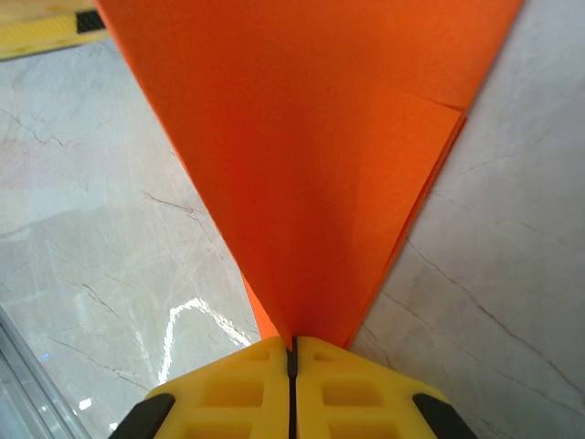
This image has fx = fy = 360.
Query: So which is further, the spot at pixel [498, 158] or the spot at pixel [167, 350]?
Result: The spot at pixel [167, 350]
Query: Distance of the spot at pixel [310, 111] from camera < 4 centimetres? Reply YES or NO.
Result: NO
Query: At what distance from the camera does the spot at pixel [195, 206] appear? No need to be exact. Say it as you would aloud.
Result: Eleven centimetres
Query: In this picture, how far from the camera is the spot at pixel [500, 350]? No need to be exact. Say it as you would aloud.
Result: Seven centimetres
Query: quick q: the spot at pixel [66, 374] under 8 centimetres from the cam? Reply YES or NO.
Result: NO
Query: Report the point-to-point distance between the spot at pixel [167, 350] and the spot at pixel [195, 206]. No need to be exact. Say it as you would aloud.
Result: Six centimetres
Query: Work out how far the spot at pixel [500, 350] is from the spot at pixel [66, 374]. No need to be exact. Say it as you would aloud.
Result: Twenty-three centimetres
